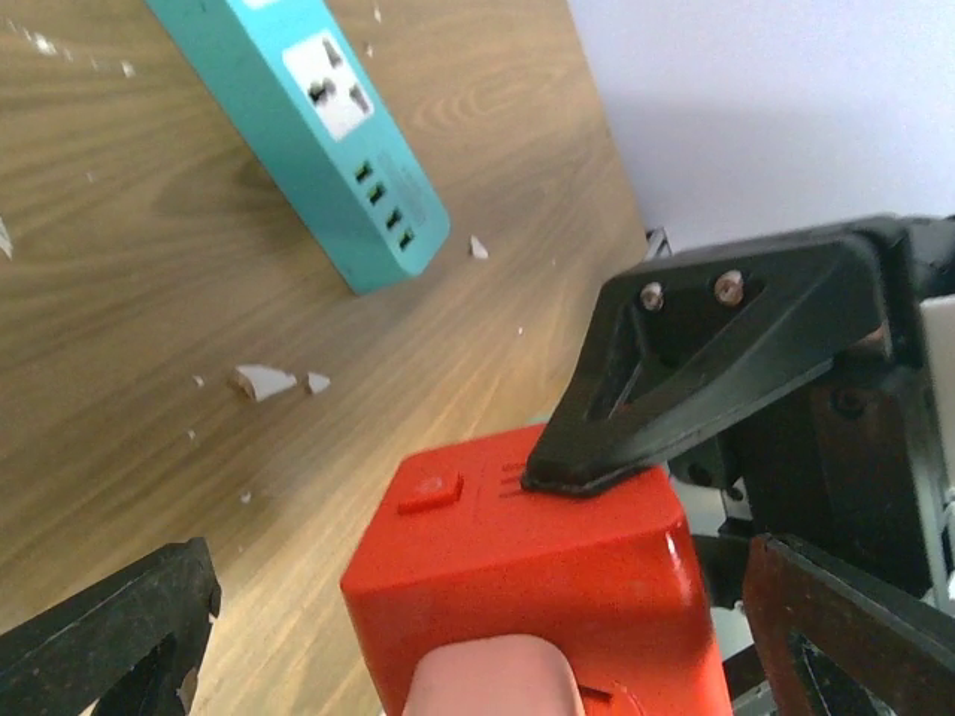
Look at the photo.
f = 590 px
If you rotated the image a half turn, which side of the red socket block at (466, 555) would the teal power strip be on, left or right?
Right.
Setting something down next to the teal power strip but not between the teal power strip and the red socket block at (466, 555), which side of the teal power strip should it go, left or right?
Left.
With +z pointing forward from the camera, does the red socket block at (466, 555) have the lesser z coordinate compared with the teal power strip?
Yes.
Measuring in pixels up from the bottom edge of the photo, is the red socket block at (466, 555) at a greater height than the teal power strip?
No.
